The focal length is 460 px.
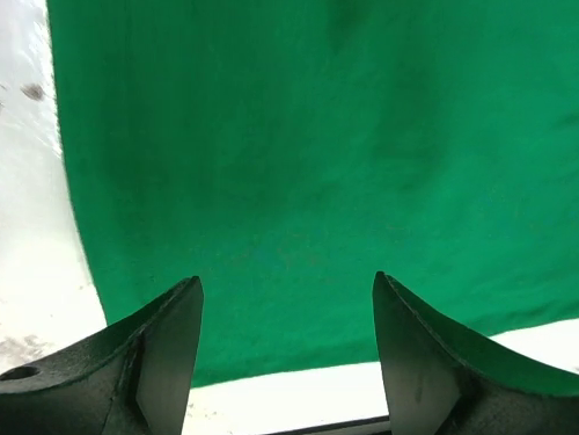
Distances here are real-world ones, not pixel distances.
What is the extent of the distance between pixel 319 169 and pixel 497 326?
0.15 meters

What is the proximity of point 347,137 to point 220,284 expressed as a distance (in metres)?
0.07

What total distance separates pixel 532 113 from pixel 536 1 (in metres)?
0.04

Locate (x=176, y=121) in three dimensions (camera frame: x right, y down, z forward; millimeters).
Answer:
(-35, -30, 143)

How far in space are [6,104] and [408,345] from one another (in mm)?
128

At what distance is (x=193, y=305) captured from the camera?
0.14 m

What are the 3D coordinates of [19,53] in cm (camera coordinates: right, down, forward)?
(-7.4, -4.5, 12.5)

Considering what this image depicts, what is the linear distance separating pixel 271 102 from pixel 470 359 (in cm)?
9.9

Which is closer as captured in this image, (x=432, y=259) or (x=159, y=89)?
(x=159, y=89)

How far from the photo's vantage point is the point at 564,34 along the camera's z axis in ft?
0.53

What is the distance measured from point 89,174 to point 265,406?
0.492 ft

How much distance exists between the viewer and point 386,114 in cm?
15.9

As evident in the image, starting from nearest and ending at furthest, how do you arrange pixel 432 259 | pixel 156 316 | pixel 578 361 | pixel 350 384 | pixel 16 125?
pixel 156 316 < pixel 16 125 < pixel 432 259 < pixel 350 384 < pixel 578 361

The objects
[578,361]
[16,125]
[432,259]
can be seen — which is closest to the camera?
[16,125]

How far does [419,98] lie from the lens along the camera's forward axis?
159mm

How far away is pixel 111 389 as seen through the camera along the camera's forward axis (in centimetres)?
7.4

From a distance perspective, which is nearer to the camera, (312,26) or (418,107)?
(312,26)

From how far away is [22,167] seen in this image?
0.14 meters

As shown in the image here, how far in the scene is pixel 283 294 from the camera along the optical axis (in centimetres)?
19.0

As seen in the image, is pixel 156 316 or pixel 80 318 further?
pixel 80 318

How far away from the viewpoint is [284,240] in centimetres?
17.7

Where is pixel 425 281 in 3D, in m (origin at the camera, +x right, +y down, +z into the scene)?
(0.062, 0.029, 0.207)

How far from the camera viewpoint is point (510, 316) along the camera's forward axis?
23.7cm
